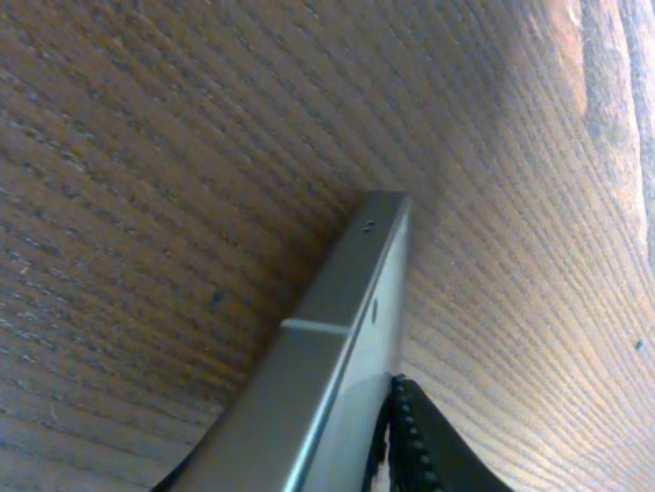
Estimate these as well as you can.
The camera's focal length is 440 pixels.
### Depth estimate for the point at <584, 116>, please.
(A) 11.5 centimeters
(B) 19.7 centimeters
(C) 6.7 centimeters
A

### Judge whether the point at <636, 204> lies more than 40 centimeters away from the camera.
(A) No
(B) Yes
A

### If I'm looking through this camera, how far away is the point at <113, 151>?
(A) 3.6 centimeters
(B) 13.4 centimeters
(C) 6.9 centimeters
C

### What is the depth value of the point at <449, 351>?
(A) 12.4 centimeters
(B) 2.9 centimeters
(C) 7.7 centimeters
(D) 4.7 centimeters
A

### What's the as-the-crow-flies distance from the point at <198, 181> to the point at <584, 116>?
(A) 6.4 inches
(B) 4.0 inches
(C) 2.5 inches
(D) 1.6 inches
B

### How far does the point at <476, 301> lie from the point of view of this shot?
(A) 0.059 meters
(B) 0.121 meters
B

